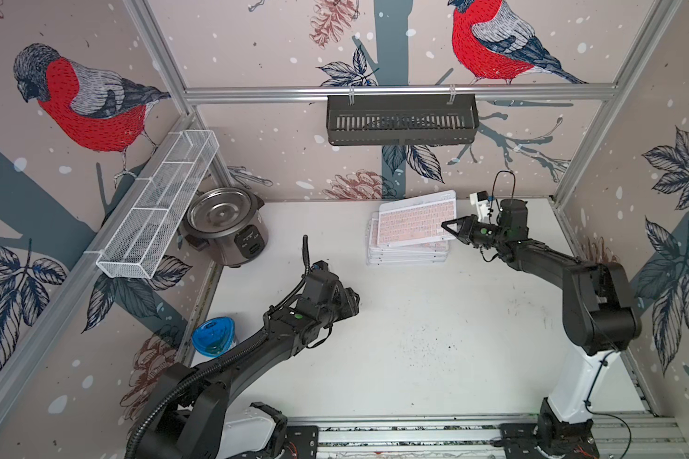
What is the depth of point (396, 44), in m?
0.887
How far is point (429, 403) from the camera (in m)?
0.810
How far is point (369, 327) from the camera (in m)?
0.929
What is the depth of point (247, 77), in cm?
93.1
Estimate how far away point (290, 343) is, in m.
0.587
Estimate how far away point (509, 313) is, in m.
0.953
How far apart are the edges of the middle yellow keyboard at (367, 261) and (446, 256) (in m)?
0.248
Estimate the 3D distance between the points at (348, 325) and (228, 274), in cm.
42.5
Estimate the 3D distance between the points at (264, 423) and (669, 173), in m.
0.988
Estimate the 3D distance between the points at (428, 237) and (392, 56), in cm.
50.2
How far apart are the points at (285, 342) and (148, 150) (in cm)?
63.8
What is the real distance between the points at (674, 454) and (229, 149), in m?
1.404
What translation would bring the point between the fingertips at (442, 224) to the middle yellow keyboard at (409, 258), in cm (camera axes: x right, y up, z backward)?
-8.0, -10.5, -11.3
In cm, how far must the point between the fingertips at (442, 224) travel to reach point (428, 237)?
5.5
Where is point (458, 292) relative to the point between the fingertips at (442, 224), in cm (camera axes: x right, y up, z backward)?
5.7, -19.9, -5.6
